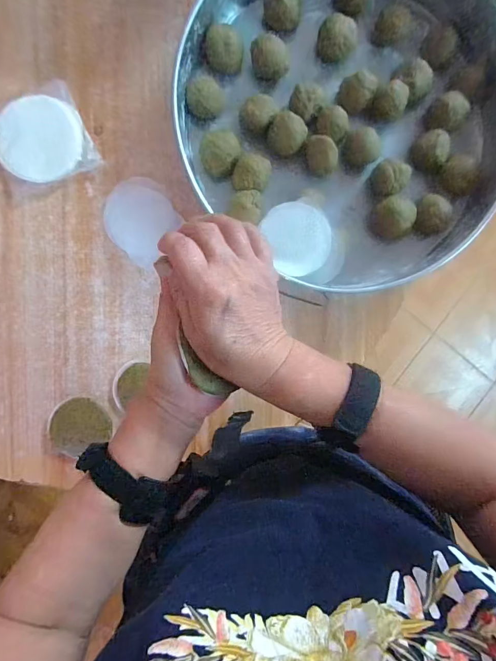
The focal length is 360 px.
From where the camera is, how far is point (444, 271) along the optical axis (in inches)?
58.92

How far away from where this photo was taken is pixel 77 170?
0.51 metres

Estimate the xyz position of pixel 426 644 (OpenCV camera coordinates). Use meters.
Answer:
(0.077, 0.135, 0.146)

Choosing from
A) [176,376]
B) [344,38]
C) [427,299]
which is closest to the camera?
[176,376]

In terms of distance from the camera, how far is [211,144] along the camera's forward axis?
0.48 m

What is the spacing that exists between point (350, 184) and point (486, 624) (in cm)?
50.6

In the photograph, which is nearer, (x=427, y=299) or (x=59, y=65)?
(x=59, y=65)

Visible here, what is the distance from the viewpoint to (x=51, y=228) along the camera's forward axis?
51.3 centimetres

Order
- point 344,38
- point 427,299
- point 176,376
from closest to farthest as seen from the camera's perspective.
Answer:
point 176,376
point 344,38
point 427,299

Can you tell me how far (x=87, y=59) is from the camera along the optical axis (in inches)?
20.08

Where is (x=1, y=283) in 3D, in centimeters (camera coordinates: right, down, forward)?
(-33.7, -6.1, 51.4)

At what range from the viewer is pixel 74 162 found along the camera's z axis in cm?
50.5

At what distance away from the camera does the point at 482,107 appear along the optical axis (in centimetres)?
51.3

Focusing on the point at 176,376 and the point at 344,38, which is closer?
the point at 176,376

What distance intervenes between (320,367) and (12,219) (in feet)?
1.57

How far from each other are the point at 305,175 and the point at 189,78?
188 millimetres

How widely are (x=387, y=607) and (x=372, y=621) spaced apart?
1.0 centimetres

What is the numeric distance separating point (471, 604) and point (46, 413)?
1.711ft

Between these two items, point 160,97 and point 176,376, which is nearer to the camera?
point 176,376

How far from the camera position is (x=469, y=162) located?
493 mm

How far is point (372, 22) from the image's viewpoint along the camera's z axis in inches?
20.07

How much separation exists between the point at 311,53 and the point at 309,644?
64.2cm

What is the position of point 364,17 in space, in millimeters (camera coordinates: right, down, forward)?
(156, -415, 507)
